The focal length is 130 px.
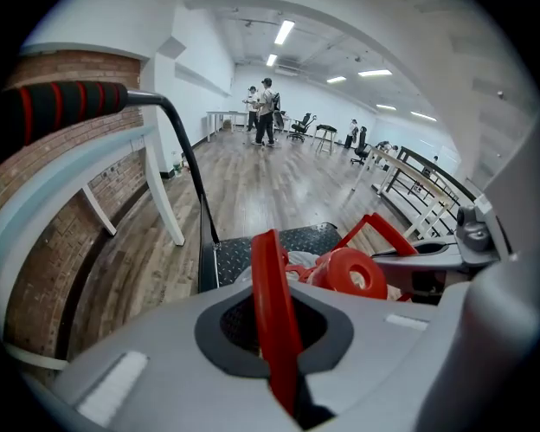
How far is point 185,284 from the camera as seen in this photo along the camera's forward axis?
61.1 centimetres

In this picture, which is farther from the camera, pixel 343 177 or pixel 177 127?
pixel 343 177

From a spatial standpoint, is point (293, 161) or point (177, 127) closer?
point (177, 127)

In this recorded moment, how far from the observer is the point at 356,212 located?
144.3cm

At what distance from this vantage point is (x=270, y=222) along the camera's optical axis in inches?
42.87

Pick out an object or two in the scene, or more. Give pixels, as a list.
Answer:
- brick wall [43,278]

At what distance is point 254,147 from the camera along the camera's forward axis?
2.743 m

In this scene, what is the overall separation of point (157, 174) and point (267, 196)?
1030mm

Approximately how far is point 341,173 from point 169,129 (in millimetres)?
2923

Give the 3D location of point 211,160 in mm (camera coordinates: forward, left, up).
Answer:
(1899, 938, 896)

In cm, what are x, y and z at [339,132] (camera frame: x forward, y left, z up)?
(521.2, -334.7, 395.9)

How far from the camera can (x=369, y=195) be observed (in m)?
1.913

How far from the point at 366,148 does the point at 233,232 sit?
14.769 ft

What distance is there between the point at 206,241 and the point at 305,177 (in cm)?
189.7

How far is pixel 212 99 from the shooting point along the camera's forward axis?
2.660 m

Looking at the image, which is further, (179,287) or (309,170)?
(309,170)

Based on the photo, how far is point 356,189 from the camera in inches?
77.82

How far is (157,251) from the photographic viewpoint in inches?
27.56
